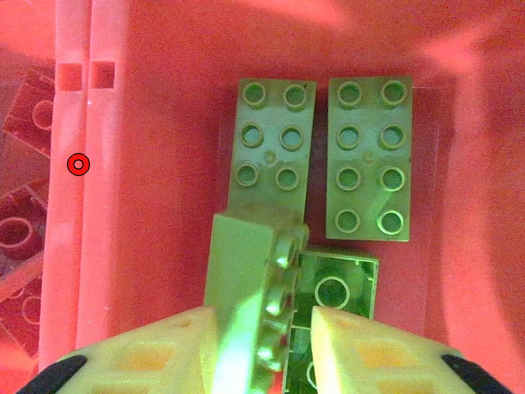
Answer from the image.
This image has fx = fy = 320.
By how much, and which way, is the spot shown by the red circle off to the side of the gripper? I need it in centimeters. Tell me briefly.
Roughly 5 centimeters to the left.

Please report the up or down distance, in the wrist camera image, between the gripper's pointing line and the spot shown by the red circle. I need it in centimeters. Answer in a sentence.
Go 5 centimeters up.

